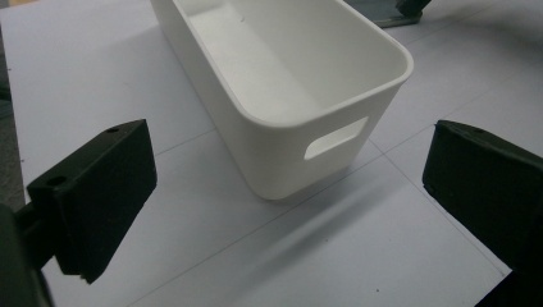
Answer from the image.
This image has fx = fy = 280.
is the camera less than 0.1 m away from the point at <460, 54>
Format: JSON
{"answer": false}
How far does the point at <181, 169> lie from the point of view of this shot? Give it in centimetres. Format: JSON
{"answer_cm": 21.1}
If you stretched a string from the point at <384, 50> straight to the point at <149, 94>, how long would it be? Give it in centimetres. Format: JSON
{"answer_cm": 20.2}
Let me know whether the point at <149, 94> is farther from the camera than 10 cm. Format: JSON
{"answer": true}
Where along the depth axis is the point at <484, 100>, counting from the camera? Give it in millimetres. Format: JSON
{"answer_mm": 256}
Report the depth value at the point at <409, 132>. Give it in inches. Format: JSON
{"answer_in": 9.2}
